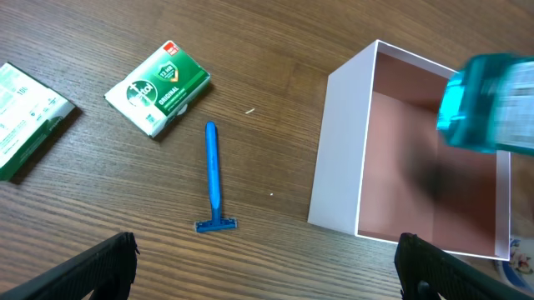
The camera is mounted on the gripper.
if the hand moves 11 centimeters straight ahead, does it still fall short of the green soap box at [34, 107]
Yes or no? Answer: Yes.
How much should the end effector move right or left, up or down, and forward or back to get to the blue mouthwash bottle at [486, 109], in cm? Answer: 15.6 centimeters right, then 1.5 centimeters up, then 11.2 centimeters forward.
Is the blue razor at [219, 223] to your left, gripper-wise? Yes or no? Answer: Yes.
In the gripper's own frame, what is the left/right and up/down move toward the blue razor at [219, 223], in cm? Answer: 4.8 centimeters left, then 11.8 centimeters down.
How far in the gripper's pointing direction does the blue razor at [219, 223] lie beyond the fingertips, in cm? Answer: 14.5 centimeters.
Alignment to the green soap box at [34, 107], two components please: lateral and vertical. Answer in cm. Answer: 19.8 centimeters left, then 0.4 centimeters up.
